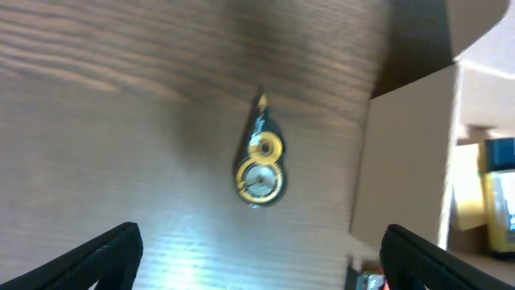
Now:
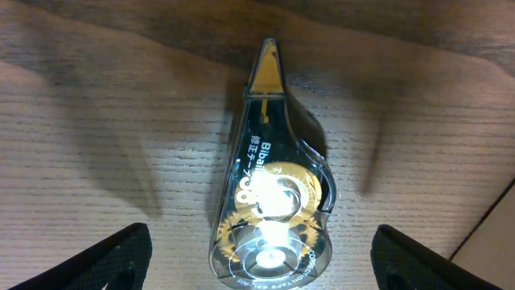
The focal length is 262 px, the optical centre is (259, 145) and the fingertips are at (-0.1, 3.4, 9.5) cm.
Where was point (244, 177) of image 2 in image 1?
[253, 135]
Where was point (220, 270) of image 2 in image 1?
[238, 185]
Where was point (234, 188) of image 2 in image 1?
[249, 140]
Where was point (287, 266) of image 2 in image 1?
[266, 185]
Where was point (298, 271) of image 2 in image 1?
[273, 189]
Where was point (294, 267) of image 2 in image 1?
[269, 186]
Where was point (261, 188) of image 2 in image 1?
[259, 140]
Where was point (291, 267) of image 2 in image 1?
[270, 186]
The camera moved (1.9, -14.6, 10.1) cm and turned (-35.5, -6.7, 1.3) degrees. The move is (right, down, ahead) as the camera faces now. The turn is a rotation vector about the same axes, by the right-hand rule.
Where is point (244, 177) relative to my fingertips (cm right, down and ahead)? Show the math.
In image 1: (253, 135)
Lens distortion: small
Without the rotation = (253, 135) rotated by (35.5, 6.7, -1.3) degrees = (285, -58)
Shift in y = -58 - 177 = -235 px
Pixels from centre = -58 - 145 = -203 px
Depth = (focal length * move down - pixels from centre * move ahead) / shift = (262 * (-14.6) - (-203) * 10.1) / (-235) = (-3825.2 - (-2050.3)) / (-235) = -1774.9 / (-235) = 7.6 cm
Right of the camera = (x - centre x) * depth / focal length = (244 - 259) * 7.6 / 262 = -0.4 cm
Down from the camera = (y - centre y) * depth / focal length = (177 - 145) * 7.6 / 262 = 0.9 cm
From the fingertips = (right, down, depth) - fingertips = (-0.4, 0.9, 7.6) - (-0.1, 3.4, 9.5) = (-0.3, -2.5, -1.9) cm
Would closing now pinch that exact spot? no
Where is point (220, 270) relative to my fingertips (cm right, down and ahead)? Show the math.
In image 1: (238, 185)
Lens distortion: small
Without the rotation = (238, 185) rotated by (35.5, 6.7, -1.3) degrees = (268, 13)
Shift in y = 13 - 270 = -257 px
Pixels from centre = 13 - 145 = -132 px
Depth = (focal length * move down - pixels from centre * move ahead) / shift = (262 * (-14.6) - (-132) * 10.1) / (-257) = (-3825.2 - (-1333.2)) / (-257) = -2492 / (-257) = 9.7 cm
Right of the camera = (x - centre x) * depth / focal length = (220 - 259) * 9.7 / 262 = -1.4 cm
Down from the camera = (y - centre y) * depth / focal length = (270 - 145) * 9.7 / 262 = 4.6 cm
From the fingertips = (right, down, depth) - fingertips = (-1.4, 4.6, 9.7) - (-0.1, 3.4, 9.5) = (-1.3, 1.2, 0.2) cm
Would closing now pinch that exact spot? maybe
